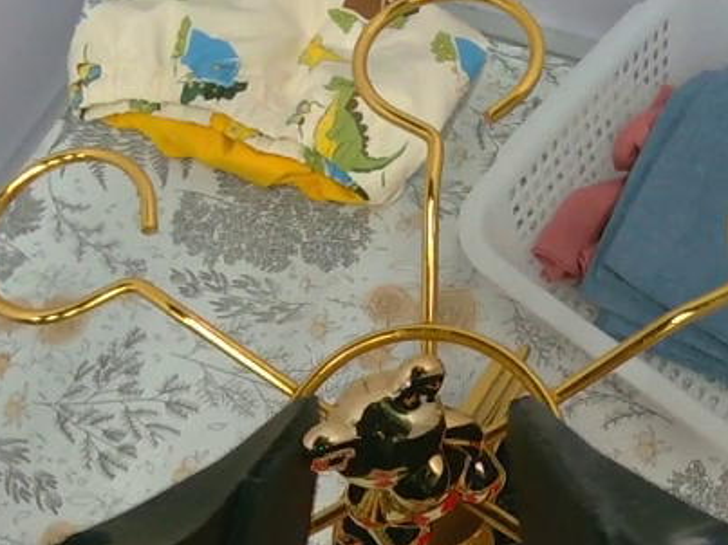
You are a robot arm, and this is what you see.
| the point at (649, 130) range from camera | 436 millimetres |
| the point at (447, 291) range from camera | 486 millimetres |
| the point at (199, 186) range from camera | 558 millimetres |
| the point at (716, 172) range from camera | 404 millimetres |
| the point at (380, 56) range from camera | 522 millimetres |
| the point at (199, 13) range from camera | 550 millimetres |
